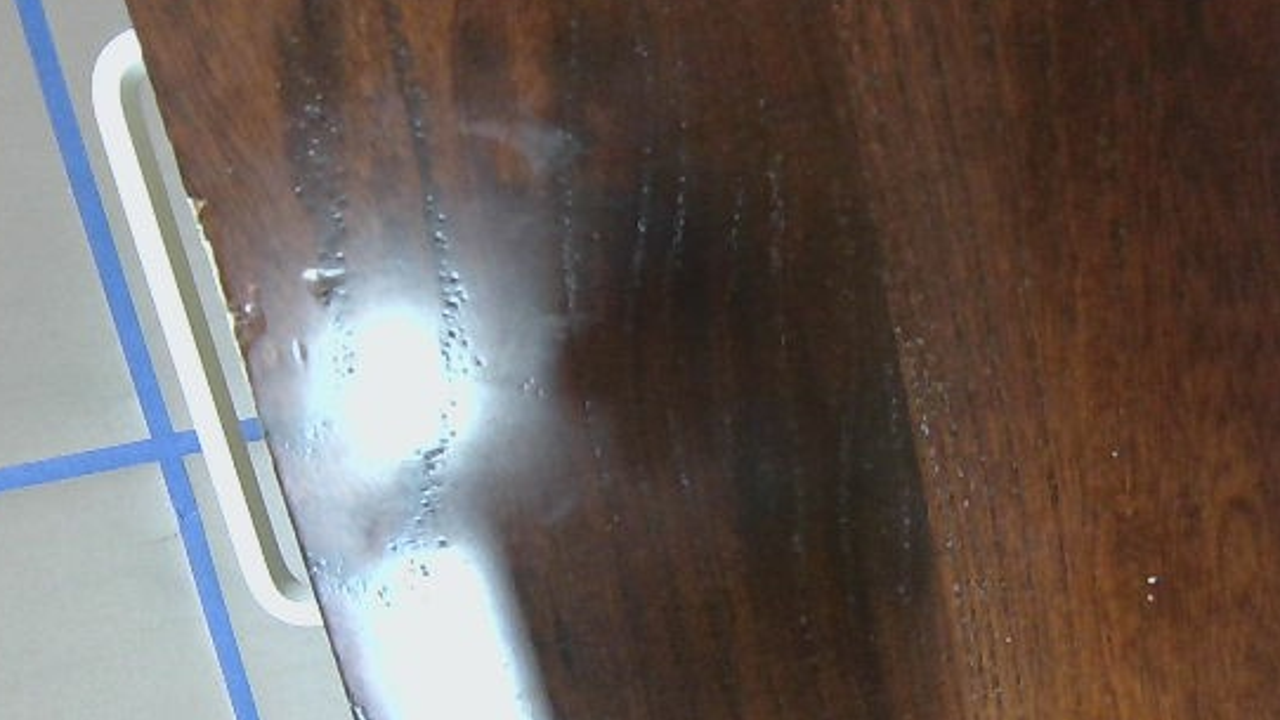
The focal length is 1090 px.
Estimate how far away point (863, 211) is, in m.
0.244
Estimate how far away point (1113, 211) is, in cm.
24.6
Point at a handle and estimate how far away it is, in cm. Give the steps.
Pixel: (277, 588)
Edges: (105, 48), (288, 621)
Apparent span = √((288 − 105)² + (621 − 48)²) = 602 px
True span ≈ 16.1 cm
Depth = focal length × true span / apparent span = 1090 × 16.1 / 602 = 29.2 cm
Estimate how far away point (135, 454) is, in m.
0.470
